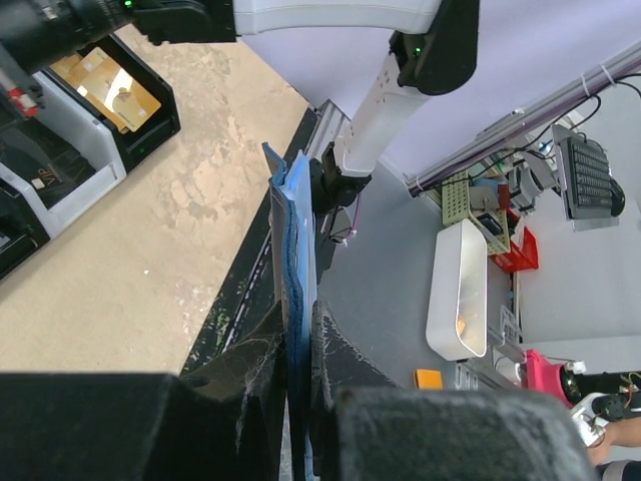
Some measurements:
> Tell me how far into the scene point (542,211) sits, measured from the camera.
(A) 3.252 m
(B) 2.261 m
A
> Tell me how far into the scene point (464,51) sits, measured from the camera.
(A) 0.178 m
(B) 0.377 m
B
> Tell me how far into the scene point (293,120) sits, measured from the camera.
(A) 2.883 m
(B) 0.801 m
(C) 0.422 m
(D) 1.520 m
B
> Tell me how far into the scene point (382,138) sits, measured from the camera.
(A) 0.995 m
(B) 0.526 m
B
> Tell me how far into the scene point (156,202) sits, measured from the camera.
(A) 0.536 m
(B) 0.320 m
A
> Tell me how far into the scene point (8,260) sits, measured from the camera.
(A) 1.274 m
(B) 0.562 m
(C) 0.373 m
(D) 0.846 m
C
